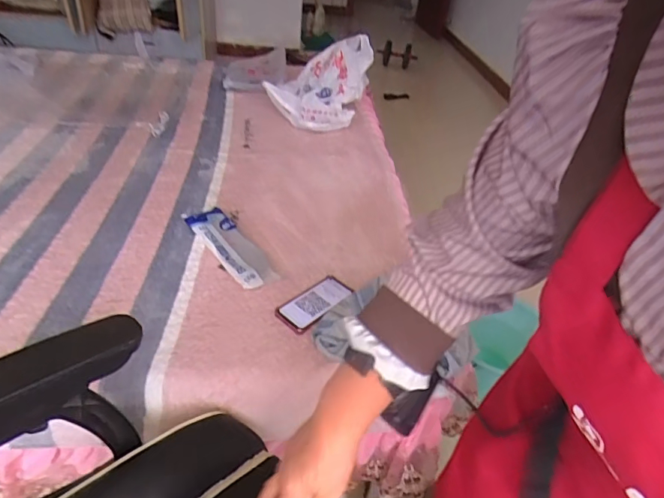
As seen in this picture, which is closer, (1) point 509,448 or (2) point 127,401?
(1) point 509,448

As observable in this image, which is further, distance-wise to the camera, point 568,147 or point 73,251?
point 73,251

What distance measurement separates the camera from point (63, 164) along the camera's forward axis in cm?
133.0

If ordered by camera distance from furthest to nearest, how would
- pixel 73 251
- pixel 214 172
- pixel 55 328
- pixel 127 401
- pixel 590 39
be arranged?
pixel 214 172, pixel 73 251, pixel 55 328, pixel 127 401, pixel 590 39

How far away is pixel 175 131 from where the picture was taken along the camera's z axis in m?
1.645

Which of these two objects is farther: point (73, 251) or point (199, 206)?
point (199, 206)

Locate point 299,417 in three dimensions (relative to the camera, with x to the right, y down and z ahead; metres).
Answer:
(-0.058, 0.299, 0.823)

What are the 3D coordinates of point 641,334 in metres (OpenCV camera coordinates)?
(0.145, 0.040, 0.217)

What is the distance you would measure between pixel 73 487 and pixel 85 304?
394 millimetres

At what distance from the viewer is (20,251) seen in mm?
1029

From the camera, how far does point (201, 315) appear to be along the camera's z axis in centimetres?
92.0

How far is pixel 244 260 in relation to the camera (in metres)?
1.027

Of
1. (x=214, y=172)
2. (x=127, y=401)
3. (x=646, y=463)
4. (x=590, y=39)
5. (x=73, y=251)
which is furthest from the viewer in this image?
(x=214, y=172)

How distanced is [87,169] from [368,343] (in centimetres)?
124.8

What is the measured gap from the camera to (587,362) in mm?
252

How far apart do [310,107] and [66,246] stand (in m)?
0.987

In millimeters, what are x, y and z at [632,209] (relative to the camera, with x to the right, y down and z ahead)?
(144, -19, 222)

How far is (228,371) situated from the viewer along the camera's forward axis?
822 mm

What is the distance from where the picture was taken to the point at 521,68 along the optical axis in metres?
0.228

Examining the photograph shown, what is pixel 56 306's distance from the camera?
909 millimetres

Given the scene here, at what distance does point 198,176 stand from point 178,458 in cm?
88.8

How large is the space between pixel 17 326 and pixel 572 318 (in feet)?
3.103

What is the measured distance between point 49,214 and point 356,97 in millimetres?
1191
